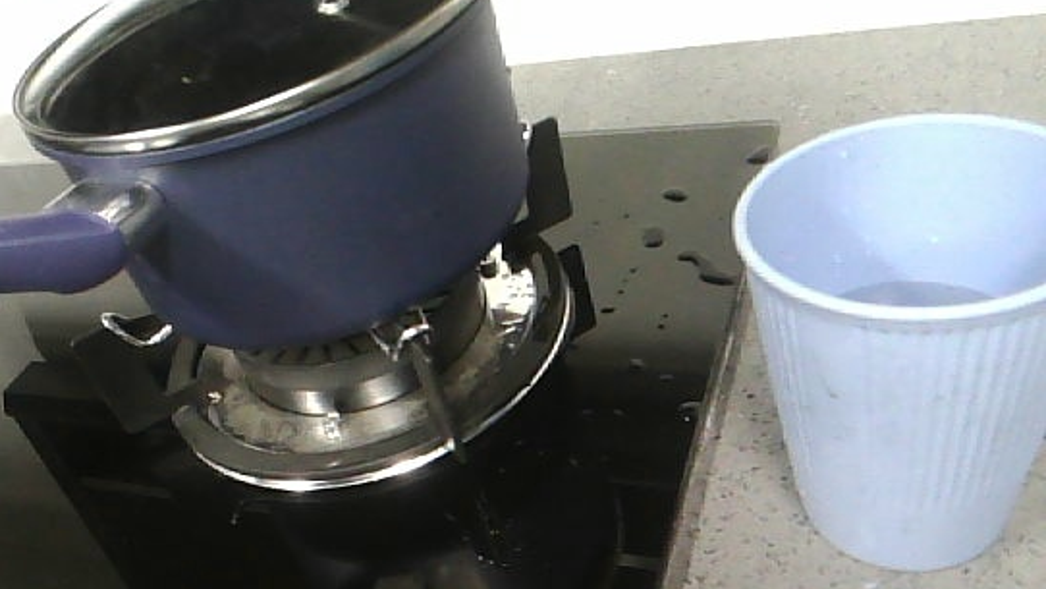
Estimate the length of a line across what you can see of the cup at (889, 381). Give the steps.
Actual size ≈ 12.2 cm
Opposite edges: (889, 118), (889, 566)
Apparent size = 566 - 118 = 448 px
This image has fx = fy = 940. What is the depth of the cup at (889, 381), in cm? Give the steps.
Depth = focal length × actual size / apparent size = 940 × 12.2 / 448 = 25.6 cm
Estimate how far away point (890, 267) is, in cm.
26.8
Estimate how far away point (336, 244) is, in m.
0.28
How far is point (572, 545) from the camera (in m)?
0.30
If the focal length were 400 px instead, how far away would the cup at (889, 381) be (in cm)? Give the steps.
Depth = focal length × actual size / apparent size = 400 × 12.2 / 448 = 10.9 cm
